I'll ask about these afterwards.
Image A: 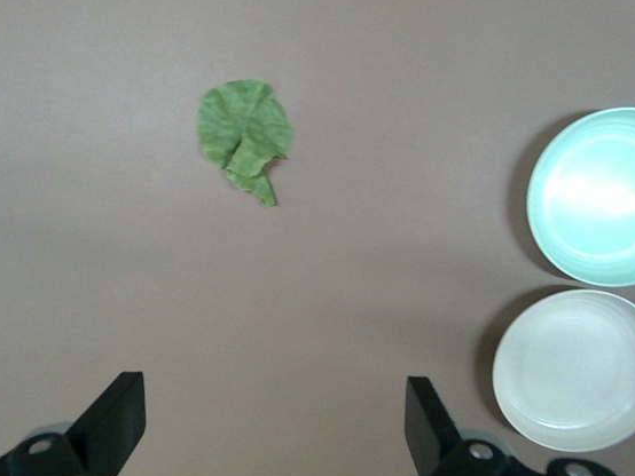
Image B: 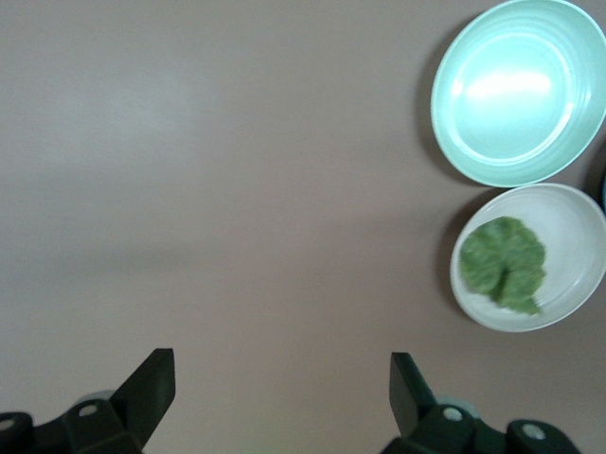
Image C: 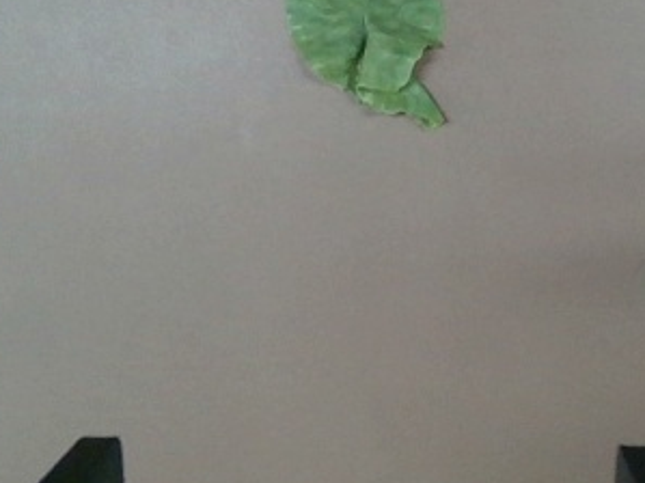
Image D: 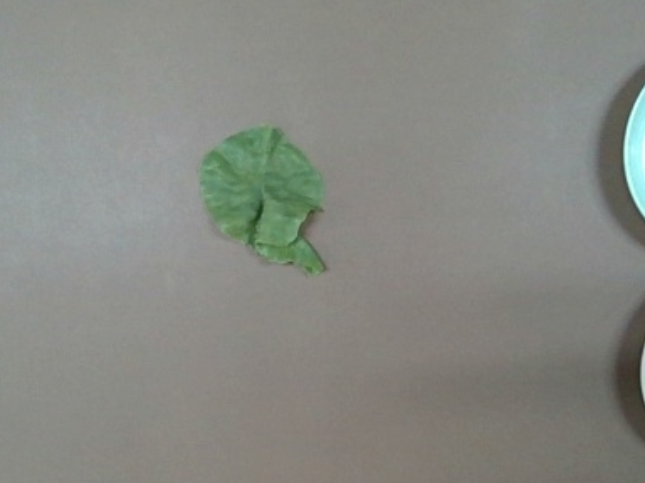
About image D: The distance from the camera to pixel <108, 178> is 615 mm.
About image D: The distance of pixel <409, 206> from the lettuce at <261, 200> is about 139 mm.
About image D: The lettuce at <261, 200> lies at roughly 612 mm from the camera.
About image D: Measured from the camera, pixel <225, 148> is 614 mm away.
